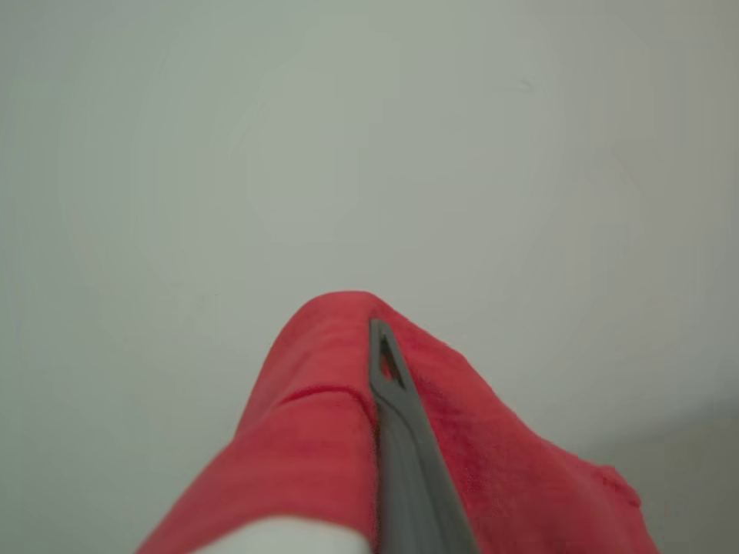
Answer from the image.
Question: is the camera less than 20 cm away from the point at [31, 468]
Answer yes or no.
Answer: no

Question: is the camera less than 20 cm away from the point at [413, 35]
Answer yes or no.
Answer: no

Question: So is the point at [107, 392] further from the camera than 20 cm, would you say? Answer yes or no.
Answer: yes

